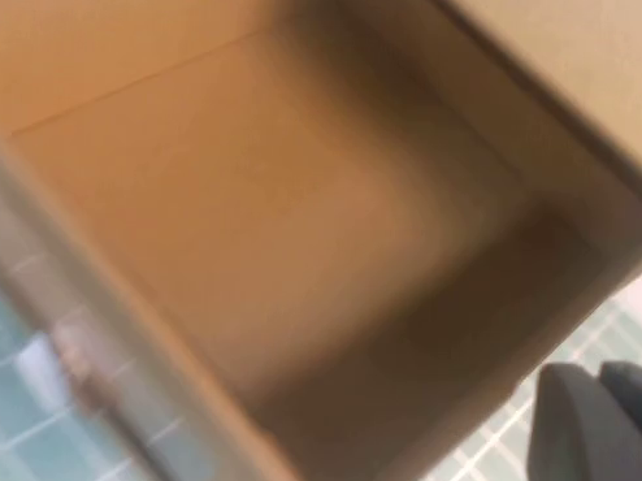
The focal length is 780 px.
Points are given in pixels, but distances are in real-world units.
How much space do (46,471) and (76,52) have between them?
23.9 centimetres

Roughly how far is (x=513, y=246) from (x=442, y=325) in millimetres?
82

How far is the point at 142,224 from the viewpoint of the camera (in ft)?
1.446

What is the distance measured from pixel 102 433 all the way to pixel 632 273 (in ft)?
1.035

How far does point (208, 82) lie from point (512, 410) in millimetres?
361

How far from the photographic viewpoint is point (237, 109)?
49.8 centimetres

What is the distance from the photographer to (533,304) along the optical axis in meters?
0.470

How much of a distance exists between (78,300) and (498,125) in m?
0.316

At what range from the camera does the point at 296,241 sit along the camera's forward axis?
1.510 ft

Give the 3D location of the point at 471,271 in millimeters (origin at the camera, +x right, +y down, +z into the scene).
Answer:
(90, 19, 477)

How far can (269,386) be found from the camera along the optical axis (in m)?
0.409

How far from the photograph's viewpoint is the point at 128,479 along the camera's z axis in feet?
1.532

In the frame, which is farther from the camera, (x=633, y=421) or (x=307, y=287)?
(x=307, y=287)

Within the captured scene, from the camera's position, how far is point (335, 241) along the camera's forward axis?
18.39 inches

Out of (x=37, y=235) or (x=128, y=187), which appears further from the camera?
(x=128, y=187)

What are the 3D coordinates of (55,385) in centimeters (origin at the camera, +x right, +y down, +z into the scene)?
(-12.1, 6.6, 35.4)

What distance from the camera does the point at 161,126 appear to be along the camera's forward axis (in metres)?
0.476

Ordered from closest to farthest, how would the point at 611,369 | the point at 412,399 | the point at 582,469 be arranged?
the point at 582,469
the point at 611,369
the point at 412,399

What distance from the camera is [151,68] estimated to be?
0.486 meters

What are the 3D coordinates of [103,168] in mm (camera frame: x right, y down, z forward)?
(-126, -42, 451)

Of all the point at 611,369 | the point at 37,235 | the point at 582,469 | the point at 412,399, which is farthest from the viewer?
the point at 412,399

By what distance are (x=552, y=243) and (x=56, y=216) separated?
33.0 centimetres

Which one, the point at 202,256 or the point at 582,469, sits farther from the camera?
the point at 202,256
